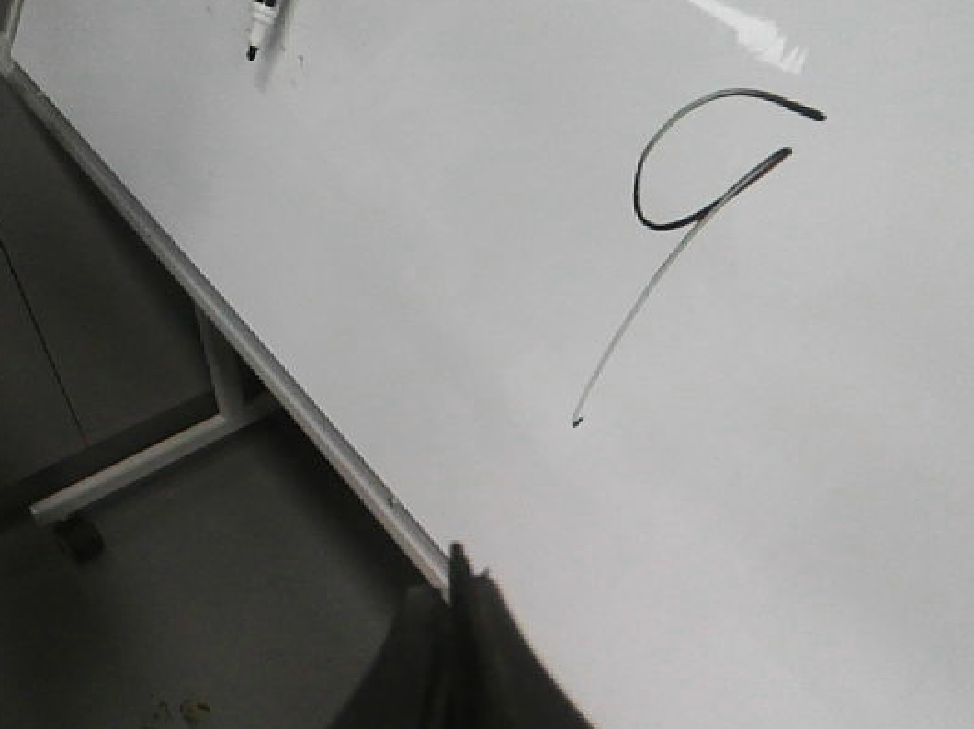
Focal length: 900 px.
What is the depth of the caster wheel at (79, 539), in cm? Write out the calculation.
Real size ≈ 6.5 cm
Endpoints: (68, 517), (89, 558)
Size in the image = √((89 − 68)² + (558 − 517)²) = 46 px
Depth = focal length × real size / size in the image = 900 × 6.5 / 46 = 127.2 cm
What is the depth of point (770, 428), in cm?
34.5
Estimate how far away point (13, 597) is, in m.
1.25
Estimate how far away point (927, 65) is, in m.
0.30
